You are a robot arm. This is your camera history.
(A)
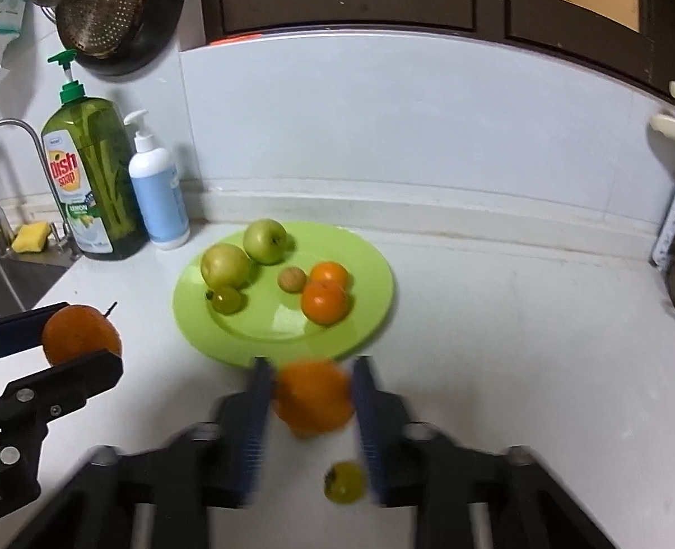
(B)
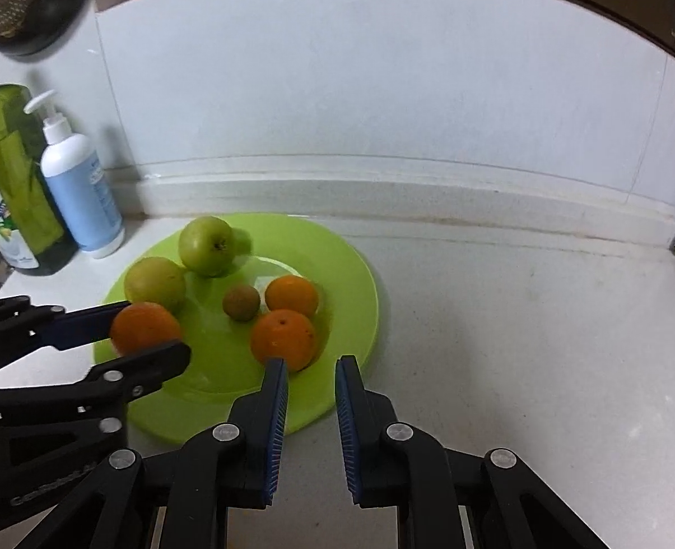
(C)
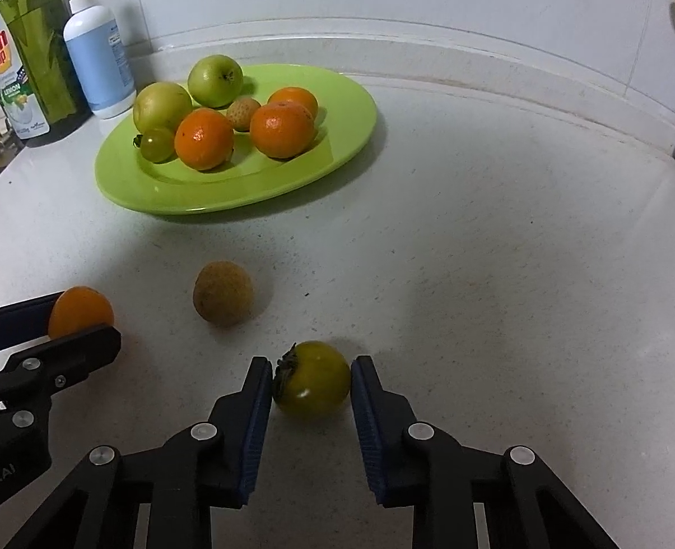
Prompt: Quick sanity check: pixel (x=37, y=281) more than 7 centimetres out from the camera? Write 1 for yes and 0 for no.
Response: 1

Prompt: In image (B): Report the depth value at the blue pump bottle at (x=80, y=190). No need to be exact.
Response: Somewhere near 25 centimetres.

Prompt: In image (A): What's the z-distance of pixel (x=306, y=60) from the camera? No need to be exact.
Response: 34 centimetres.

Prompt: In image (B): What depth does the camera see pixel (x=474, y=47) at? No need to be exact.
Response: 23 centimetres or so.

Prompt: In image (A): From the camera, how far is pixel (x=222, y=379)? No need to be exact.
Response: Looks like 27 centimetres.

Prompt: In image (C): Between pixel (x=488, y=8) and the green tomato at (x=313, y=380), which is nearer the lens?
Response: Looks like the green tomato at (x=313, y=380).

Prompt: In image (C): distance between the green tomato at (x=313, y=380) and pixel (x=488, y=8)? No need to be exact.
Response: Estimated: 37 centimetres.

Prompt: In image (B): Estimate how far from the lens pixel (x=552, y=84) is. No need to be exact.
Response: It's roughly 24 centimetres from the lens.

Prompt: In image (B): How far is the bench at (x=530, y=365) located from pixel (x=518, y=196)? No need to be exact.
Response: Just about 18 centimetres.

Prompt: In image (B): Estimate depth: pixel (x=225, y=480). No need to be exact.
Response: Close to 6 centimetres.

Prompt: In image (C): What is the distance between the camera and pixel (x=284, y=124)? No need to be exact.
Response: I'd say 19 centimetres.

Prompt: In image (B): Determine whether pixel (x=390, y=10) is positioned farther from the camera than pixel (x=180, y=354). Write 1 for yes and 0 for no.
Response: 1

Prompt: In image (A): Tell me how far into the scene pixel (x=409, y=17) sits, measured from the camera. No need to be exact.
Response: I'd say 34 centimetres.

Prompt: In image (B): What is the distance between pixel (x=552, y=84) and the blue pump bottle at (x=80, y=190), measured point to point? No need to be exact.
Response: Straight line: 46 centimetres.

